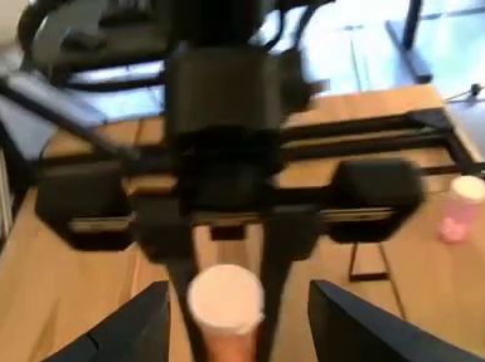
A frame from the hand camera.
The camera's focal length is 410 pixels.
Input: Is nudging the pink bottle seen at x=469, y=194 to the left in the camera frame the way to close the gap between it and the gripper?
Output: yes
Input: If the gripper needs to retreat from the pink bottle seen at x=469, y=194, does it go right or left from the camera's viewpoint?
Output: left
